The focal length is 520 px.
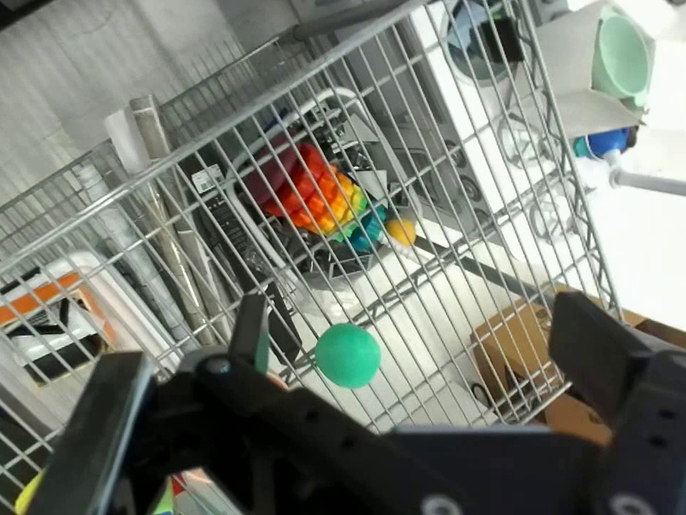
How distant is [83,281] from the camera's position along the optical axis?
2.568 feet

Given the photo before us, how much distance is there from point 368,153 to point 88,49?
575 millimetres

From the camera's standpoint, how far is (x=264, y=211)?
0.955m

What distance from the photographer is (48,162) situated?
1.011 meters

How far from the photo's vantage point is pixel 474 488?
0.085m

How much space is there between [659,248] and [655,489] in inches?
79.28

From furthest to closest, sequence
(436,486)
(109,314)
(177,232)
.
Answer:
(177,232) → (109,314) → (436,486)

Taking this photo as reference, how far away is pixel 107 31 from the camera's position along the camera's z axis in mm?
996

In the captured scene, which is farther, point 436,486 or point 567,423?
point 567,423

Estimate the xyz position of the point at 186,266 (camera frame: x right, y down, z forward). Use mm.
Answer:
(-316, 18, 1041)

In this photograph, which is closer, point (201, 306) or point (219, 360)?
point (219, 360)

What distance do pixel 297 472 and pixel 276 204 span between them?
2.771 feet

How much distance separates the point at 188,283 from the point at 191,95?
1.214 ft

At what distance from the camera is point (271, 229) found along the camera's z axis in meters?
0.959

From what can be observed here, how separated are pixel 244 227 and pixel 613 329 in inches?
33.30

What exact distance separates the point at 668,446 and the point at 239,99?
1061 millimetres

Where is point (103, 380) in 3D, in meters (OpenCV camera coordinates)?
(-0.050, 0.026, 0.108)

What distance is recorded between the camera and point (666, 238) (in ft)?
5.930

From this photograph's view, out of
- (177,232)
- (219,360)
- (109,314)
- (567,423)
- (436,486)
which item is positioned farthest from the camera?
(567,423)

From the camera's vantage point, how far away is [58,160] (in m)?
1.016

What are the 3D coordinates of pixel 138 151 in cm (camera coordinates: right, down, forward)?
(-37.4, -19.4, 94.2)

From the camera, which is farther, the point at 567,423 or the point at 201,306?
the point at 567,423

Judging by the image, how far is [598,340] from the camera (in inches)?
5.50
